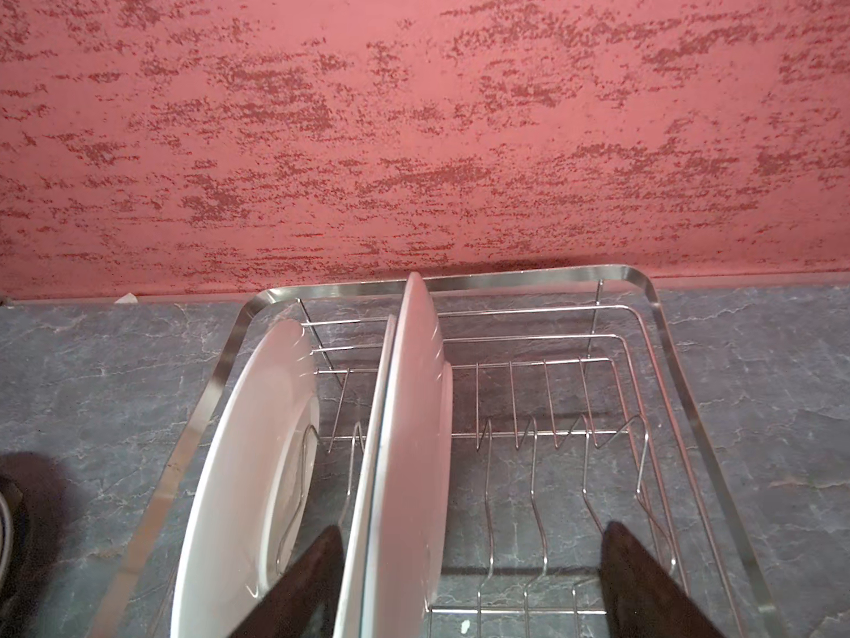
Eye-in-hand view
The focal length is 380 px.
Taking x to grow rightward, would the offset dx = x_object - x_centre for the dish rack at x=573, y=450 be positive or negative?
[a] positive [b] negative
a
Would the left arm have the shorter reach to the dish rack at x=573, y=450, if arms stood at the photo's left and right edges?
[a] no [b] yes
a
